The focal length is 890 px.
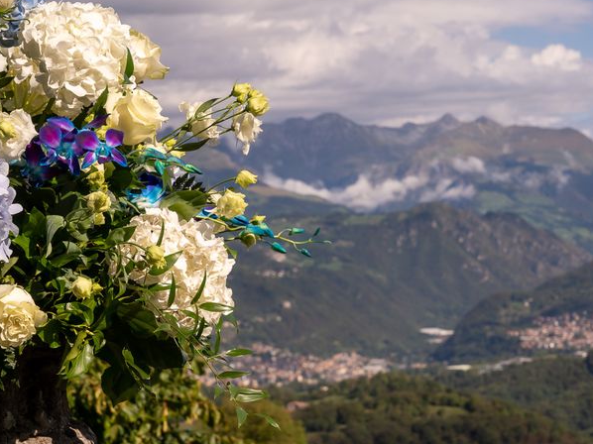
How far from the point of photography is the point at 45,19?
271 cm

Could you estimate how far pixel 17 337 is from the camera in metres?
2.39

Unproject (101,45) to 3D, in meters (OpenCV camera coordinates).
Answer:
(-0.60, -0.54, 2.73)

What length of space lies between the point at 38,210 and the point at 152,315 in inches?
17.6

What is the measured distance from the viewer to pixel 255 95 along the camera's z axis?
117 inches

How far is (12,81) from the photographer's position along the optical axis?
108 inches

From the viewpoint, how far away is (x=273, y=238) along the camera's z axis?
301cm

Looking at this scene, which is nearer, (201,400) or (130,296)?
(130,296)

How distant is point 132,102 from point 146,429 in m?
5.54

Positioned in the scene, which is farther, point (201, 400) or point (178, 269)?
point (201, 400)

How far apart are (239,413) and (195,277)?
0.43 meters

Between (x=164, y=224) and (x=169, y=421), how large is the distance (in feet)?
22.0

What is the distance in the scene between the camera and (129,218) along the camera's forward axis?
8.98ft

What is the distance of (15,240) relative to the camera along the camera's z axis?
98.2 inches

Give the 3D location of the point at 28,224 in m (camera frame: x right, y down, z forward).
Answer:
(-0.77, 0.01, 2.54)

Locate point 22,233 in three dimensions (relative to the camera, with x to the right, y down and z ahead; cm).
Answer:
(-78, 3, 254)

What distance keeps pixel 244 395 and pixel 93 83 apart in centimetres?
105

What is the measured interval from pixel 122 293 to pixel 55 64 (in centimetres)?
70

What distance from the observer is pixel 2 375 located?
2627mm

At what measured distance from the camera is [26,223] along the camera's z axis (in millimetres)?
2542

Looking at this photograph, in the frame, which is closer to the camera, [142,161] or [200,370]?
[142,161]
